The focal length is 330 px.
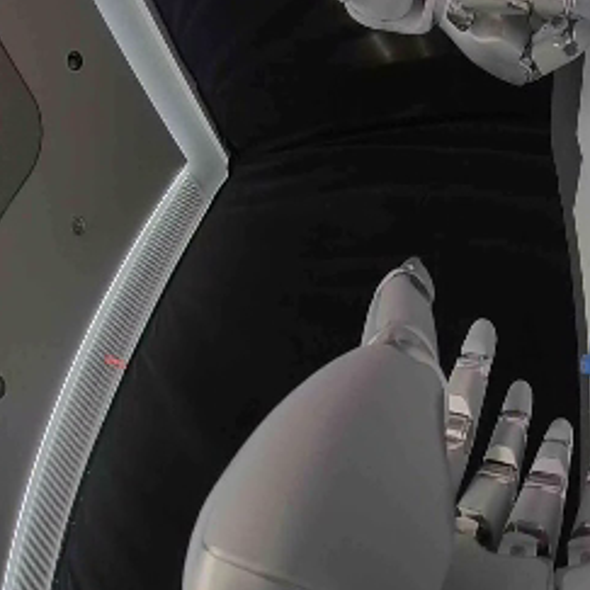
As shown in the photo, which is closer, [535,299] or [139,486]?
[535,299]

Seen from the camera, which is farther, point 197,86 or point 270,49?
point 197,86

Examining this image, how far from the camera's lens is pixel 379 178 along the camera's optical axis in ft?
3.852

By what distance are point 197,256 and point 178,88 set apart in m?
0.767

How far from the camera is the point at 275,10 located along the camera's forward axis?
1199mm

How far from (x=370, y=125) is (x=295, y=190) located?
0.406 metres

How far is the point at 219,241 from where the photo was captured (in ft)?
5.241

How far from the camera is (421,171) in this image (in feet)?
3.526

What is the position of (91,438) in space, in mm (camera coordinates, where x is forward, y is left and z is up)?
(1380, 990, -502)

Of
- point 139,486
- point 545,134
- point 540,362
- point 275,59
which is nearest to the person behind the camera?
point 540,362

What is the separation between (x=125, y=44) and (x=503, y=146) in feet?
5.635

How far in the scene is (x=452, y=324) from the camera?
0.752m

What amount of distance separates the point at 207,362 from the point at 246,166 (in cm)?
103.8

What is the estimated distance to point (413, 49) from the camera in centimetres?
102.4

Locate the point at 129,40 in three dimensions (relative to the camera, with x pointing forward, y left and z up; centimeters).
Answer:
(140.9, 86.2, 100.1)

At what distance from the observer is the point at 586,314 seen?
27.3 cm

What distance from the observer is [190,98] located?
1.757 metres

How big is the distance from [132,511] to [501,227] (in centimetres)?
148.2

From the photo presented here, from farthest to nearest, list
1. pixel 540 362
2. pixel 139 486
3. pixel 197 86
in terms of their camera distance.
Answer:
pixel 197 86 > pixel 139 486 > pixel 540 362

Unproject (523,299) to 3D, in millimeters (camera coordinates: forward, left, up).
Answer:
(668, -547, 0)

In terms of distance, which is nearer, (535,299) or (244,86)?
(535,299)

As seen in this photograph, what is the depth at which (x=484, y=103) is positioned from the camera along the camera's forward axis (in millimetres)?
994

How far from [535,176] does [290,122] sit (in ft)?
3.865
